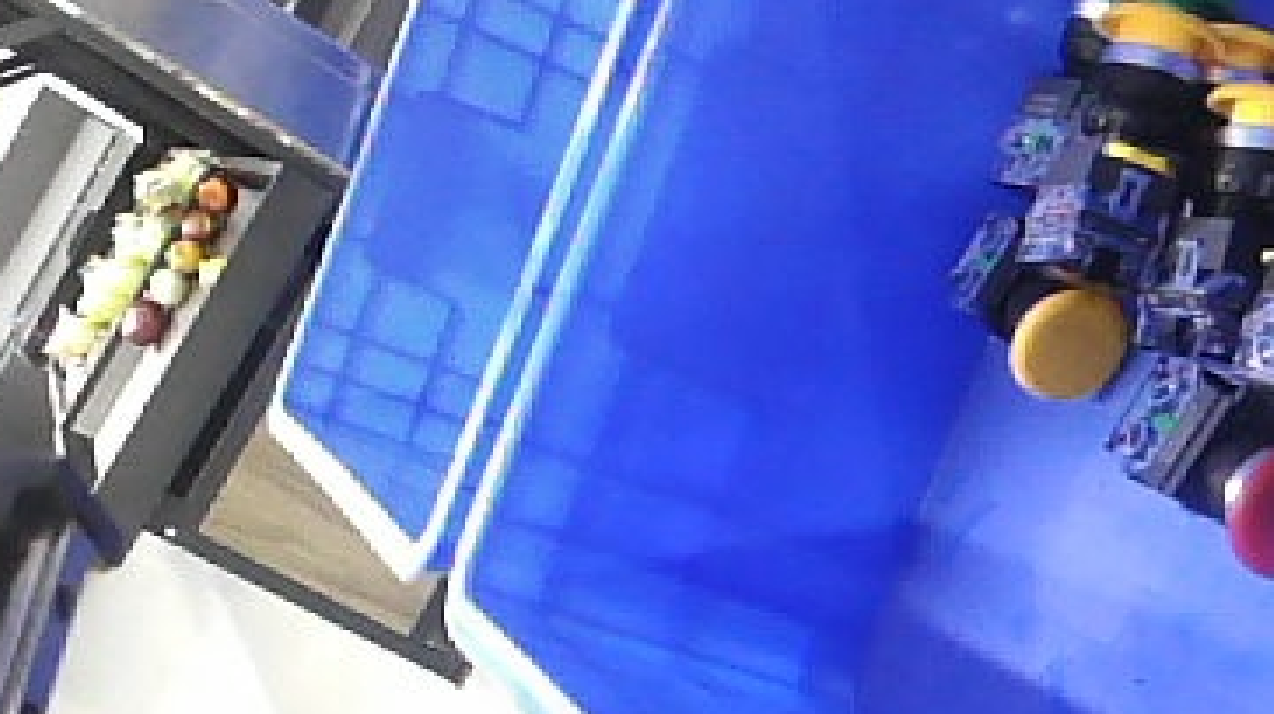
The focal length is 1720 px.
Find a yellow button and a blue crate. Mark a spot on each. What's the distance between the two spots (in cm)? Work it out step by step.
Yellow button: pixel (1069, 341), depth ≈ 55.1 cm
Blue crate: pixel (516, 50), depth ≈ 98.8 cm
Gap in the image plane ≈ 31.5 cm
Depth gap = 98.8 − 55.1 = 43.7 cm
Total distance = √(gap in the image plane² + depth gap²) = √(31.5² + 43.7²) = 53.9 cm
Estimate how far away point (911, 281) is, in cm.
61.4
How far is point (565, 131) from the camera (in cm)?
100.5
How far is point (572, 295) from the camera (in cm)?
57.2
